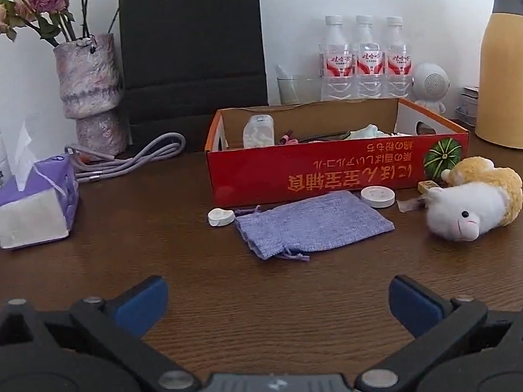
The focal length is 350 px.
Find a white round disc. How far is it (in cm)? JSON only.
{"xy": [377, 196], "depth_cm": 39.0}
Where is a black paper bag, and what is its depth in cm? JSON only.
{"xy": [192, 52], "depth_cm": 54.9}
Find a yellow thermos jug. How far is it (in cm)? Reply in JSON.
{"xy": [511, 67], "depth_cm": 48.7}
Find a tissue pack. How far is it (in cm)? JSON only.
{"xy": [36, 201], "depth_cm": 32.9}
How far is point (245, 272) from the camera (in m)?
0.300
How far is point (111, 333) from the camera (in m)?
0.072
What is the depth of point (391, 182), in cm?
41.6
